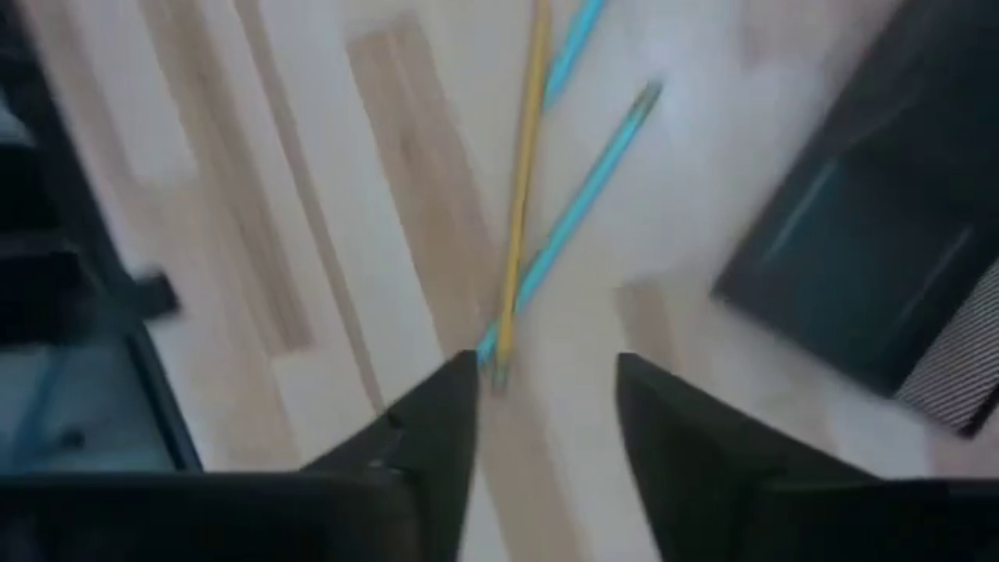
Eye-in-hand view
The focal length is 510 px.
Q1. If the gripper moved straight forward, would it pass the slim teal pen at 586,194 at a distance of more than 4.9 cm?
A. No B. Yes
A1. A. No

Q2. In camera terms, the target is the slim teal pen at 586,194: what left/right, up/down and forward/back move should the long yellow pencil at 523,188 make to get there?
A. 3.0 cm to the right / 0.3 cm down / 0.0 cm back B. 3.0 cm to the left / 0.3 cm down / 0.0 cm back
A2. A. 3.0 cm to the right / 0.3 cm down / 0.0 cm back

